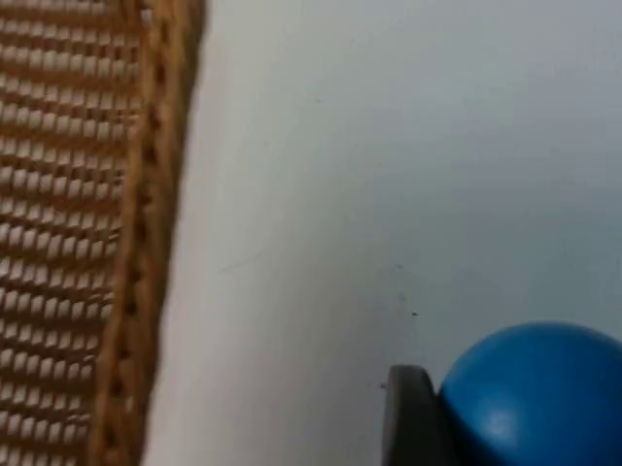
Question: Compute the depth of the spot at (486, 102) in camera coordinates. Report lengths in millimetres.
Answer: 397mm

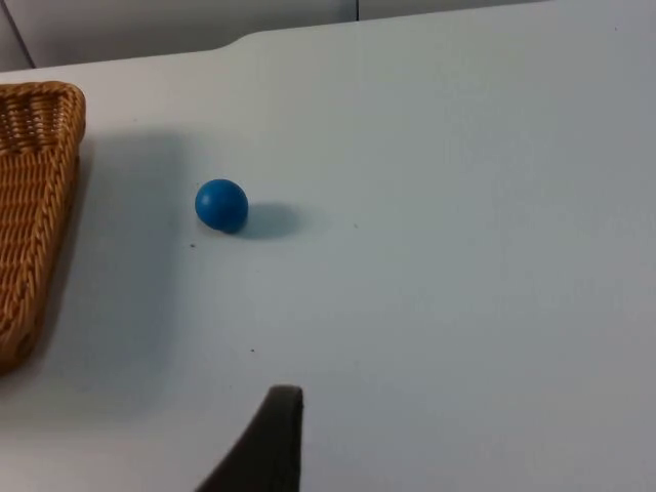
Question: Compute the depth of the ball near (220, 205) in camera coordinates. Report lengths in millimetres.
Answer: 491mm

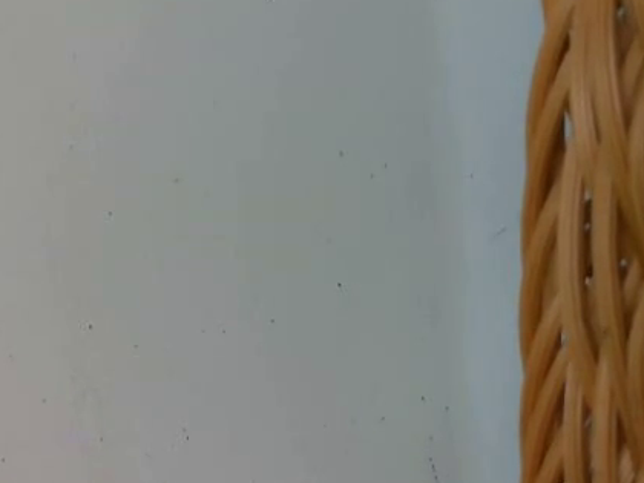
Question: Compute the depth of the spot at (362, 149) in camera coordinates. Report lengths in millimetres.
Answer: 299mm

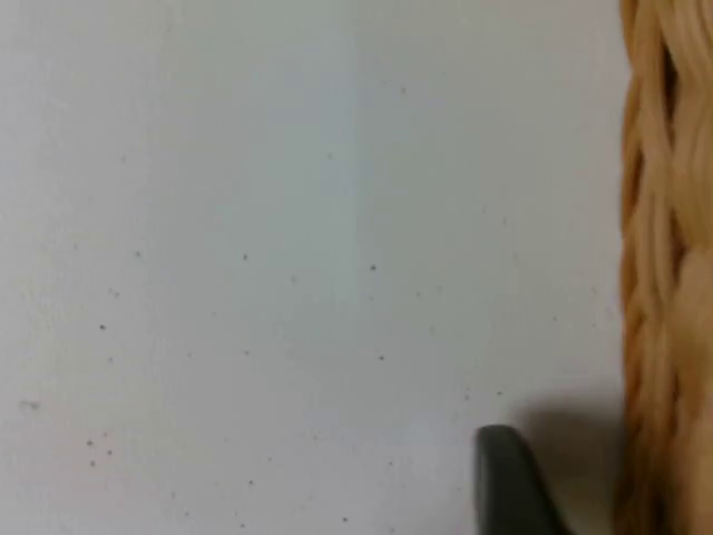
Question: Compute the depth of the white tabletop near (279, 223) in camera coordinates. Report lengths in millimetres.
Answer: 118mm

